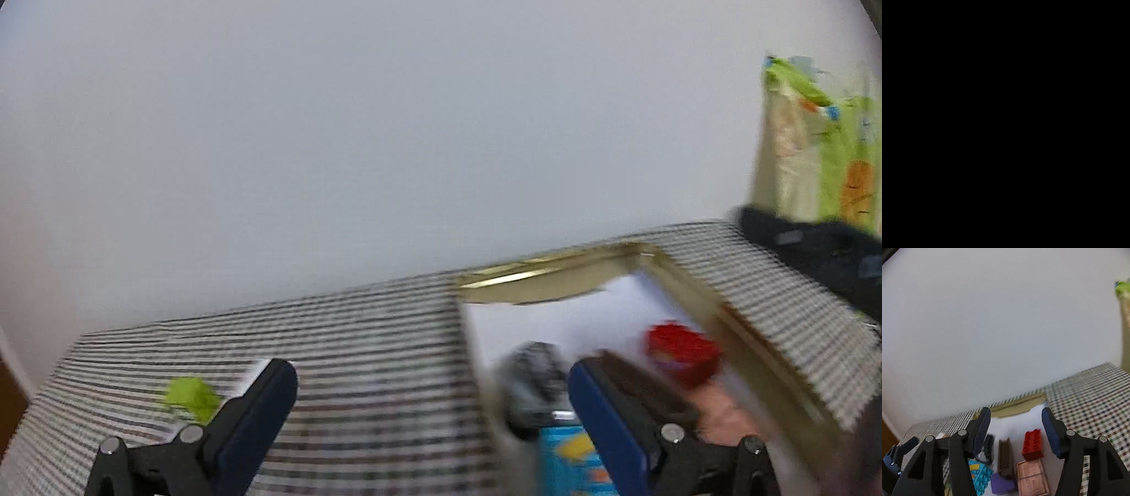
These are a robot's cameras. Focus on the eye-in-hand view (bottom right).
The camera's distance to the pink flat block at pixel <1031, 477> comes out to 5.0 inches.
Straight-line distance, the spot at pixel <986, 337> to the checked tablecloth at pixel <1100, 406>: 14.4 inches.
Depth comparison of the spot at pixel <1060, 305> and the checked tablecloth at pixel <1100, 406>: the farther is the spot at pixel <1060, 305>.
